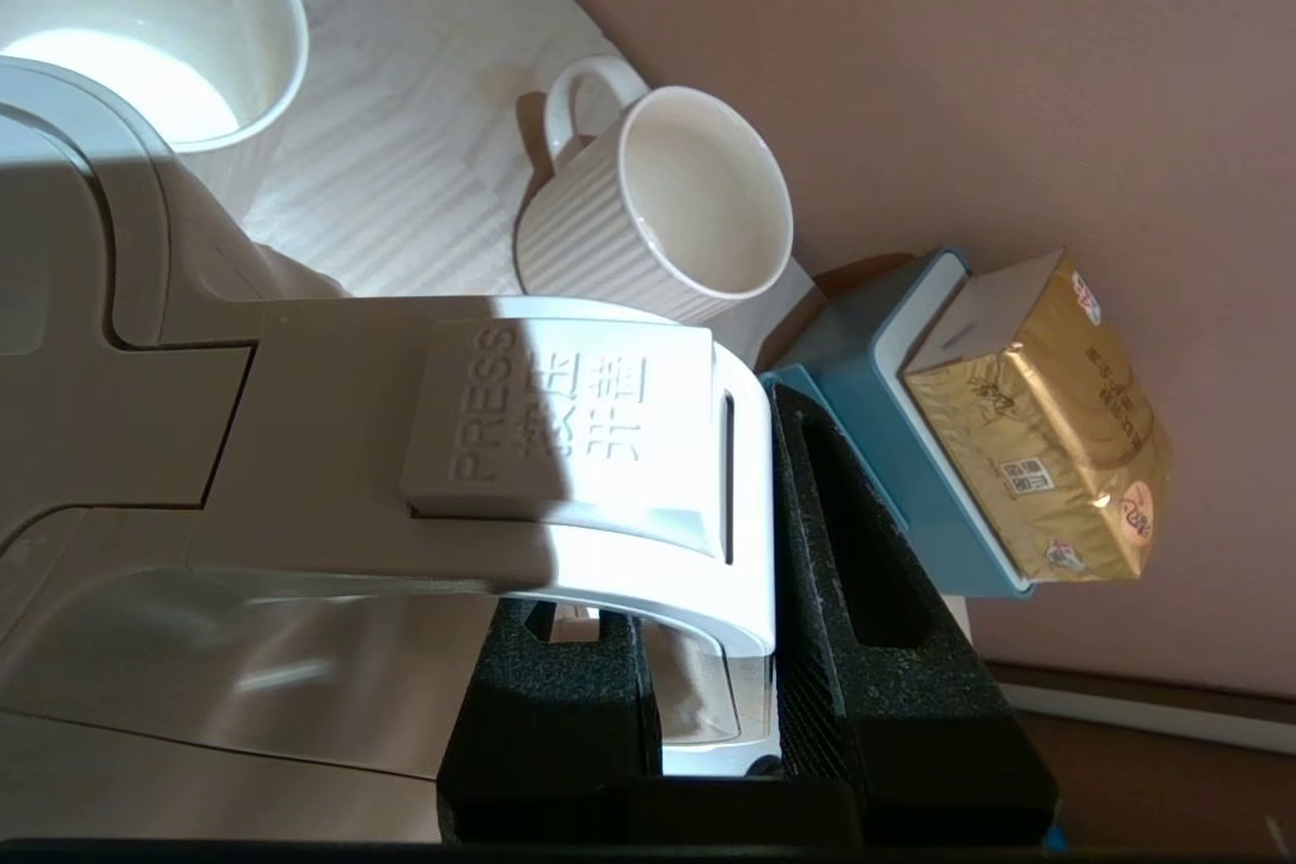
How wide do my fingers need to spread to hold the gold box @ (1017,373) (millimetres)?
Around 98 millimetres across.
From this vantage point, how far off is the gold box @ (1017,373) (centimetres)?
Close to 34.1 centimetres.
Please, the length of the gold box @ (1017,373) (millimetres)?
Estimated 165 millimetres.
